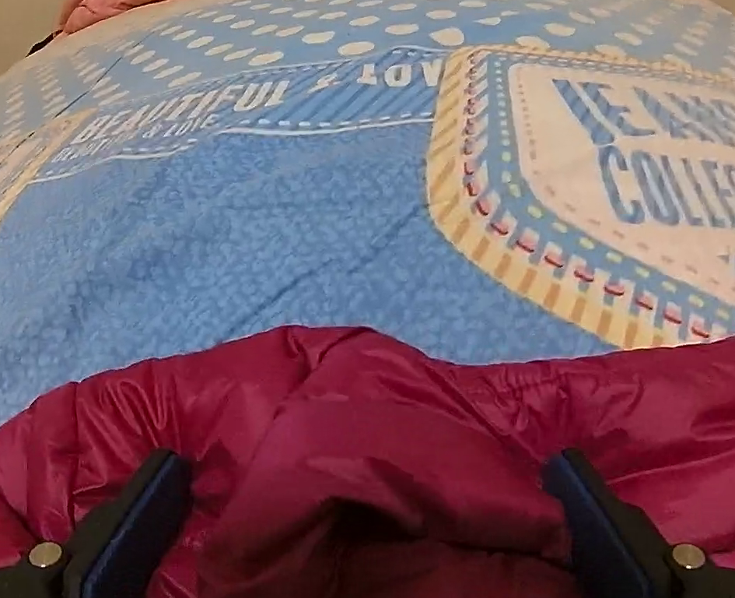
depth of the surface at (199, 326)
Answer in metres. 0.16
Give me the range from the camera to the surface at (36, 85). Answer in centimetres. 51
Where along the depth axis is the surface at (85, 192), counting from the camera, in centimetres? 24
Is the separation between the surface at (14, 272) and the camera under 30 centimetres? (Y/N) Y
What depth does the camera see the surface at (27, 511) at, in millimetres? 92
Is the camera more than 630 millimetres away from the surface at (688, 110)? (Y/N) N
